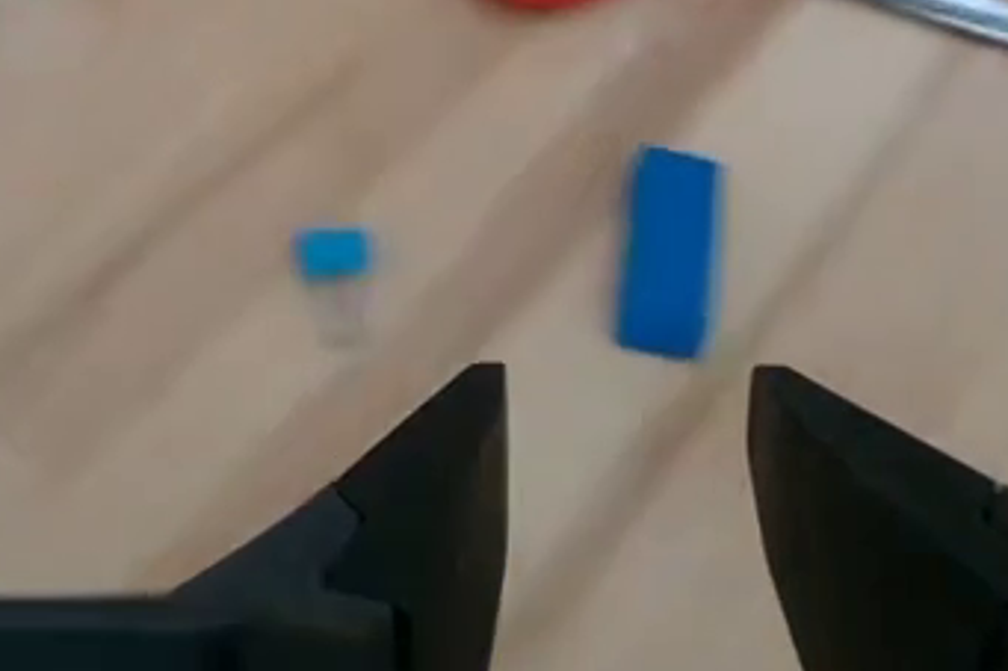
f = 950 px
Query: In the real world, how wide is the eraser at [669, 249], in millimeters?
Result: 23 millimeters
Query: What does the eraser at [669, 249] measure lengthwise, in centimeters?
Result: 4.8 centimeters
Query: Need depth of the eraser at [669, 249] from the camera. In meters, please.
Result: 0.218 meters
